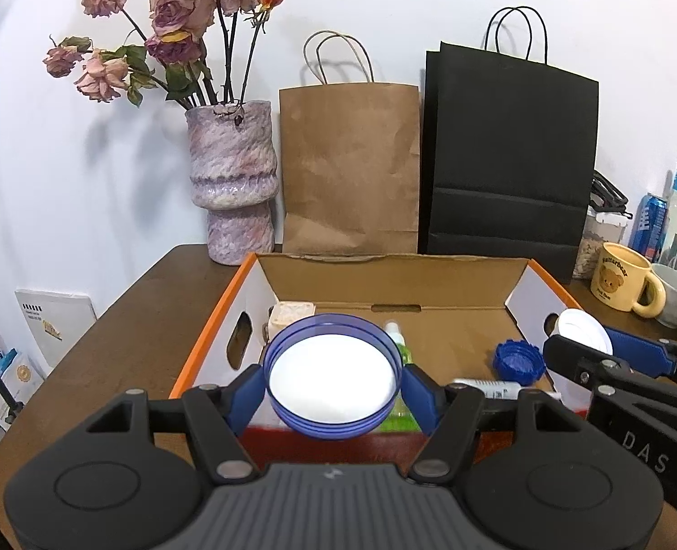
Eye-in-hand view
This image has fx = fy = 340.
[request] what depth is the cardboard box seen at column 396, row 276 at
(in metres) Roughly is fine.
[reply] 0.37
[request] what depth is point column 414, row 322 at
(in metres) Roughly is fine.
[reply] 0.37
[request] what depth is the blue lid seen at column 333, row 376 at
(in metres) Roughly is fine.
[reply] 0.15
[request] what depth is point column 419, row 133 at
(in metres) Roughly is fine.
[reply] 0.44
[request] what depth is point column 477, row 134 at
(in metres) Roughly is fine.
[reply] 0.38
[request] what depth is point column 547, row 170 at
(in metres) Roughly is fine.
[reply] 0.39
